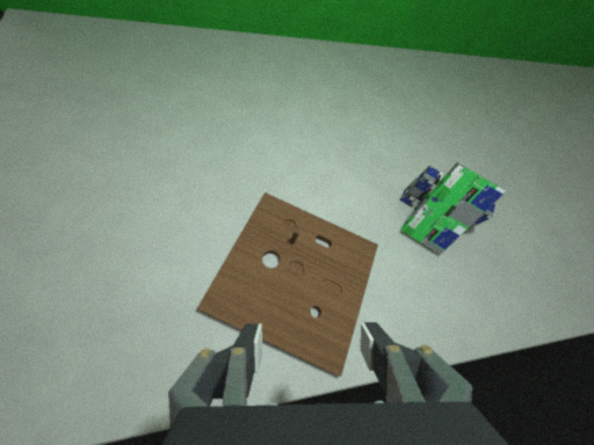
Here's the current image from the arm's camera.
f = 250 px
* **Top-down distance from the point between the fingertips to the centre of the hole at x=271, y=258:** 4 inches
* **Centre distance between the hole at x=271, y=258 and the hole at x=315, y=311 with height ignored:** 4 inches
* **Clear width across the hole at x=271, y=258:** 1 inch
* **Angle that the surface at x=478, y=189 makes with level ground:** 57 degrees
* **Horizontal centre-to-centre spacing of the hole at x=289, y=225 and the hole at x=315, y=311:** 5 inches
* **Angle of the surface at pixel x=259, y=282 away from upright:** 90 degrees
